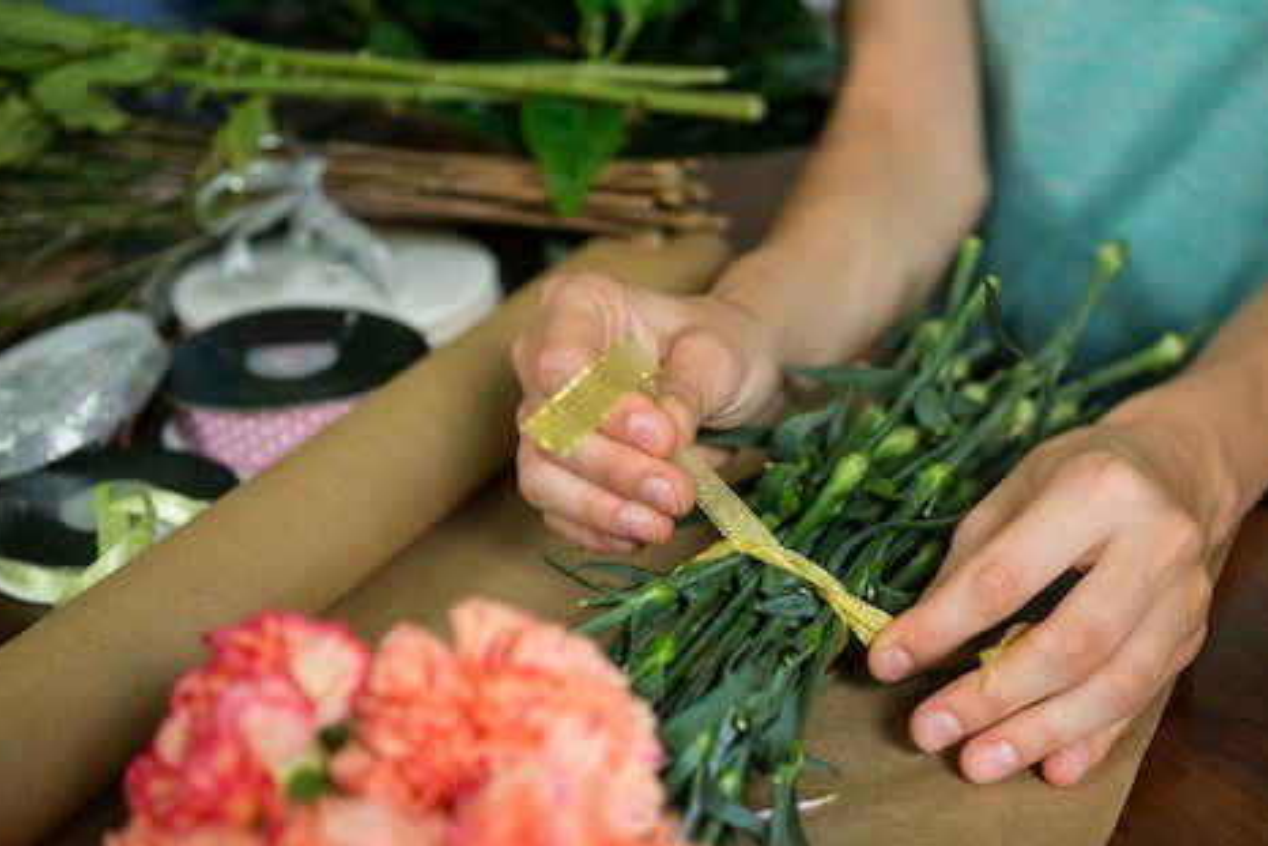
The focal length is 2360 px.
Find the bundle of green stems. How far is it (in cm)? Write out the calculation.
Location: (853, 529)
Edge pixels: (668, 795), (1103, 246)
Size in pixels = √((1103 - 668)² + (795 - 246)²) = 700 px
Physical size ≈ 23.7 cm
Depth = focal length × physical size / size in pixels = 2360 × 23.7 / 700 = 79.9 cm
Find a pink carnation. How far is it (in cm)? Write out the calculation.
Location: (499, 714)
Edge pixels: (360, 708), (654, 722)
Size in pixels = √((654 - 360)² + (722 - 708)²) = 294 px
Physical size ≈ 7.9 cm
Depth = focal length × physical size / size in pixels = 2360 × 7.9 / 294 = 63.4 cm
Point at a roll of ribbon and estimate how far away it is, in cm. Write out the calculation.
Location: (278, 379)
Edge pixels: (172, 420), (414, 330)
Size in pixels = √((414 - 172)² + (420 - 330)²) = 258 px
Physical size ≈ 10.5 cm
Depth = focal length × physical size / size in pixels = 2360 × 10.5 / 258 = 96.0 cm
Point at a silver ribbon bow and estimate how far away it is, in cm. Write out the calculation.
Location: (295, 208)
Edge pixels: (202, 189), (393, 262)
Size in pixels = √((393 - 202)² + (262 - 189)²) = 204 px
Physical size ≈ 9.3 cm
Depth = focal length × physical size / size in pixels = 2360 × 9.3 / 204 = 107.6 cm
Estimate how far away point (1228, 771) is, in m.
0.775
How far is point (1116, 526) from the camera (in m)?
0.765
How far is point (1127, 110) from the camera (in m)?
1.075
